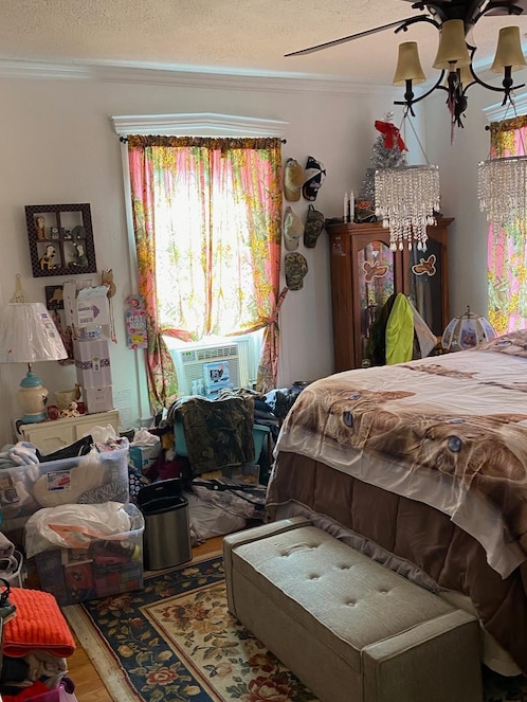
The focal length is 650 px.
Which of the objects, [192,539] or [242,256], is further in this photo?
[242,256]

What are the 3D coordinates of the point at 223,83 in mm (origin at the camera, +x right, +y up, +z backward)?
(-264, 1769, -4283)

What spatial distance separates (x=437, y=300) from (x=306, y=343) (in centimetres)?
111

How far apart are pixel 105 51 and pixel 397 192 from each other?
6.18ft

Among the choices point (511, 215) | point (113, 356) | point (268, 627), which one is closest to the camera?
point (268, 627)

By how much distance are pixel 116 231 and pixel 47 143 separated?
0.65 m

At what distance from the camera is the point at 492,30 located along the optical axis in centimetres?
375

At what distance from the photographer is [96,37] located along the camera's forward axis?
131 inches

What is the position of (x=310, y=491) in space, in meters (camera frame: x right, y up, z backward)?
(0.22, -0.66, -3.04)

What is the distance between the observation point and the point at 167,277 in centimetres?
424

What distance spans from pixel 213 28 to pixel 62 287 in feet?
5.49

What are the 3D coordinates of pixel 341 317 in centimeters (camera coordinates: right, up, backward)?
(57, 25, -482)

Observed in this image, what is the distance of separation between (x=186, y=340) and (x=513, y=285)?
2.34m

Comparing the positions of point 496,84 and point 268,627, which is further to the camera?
point 496,84

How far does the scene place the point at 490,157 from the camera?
4654 millimetres

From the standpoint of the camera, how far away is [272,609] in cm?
237

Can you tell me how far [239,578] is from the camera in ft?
8.49

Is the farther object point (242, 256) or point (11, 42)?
point (242, 256)

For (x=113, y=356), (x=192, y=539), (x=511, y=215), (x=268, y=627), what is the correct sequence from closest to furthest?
(x=268, y=627) → (x=511, y=215) → (x=192, y=539) → (x=113, y=356)

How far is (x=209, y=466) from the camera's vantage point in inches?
147

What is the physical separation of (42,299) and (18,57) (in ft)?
4.42

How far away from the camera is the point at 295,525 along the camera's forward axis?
9.26 ft

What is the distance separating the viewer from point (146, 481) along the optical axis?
365cm
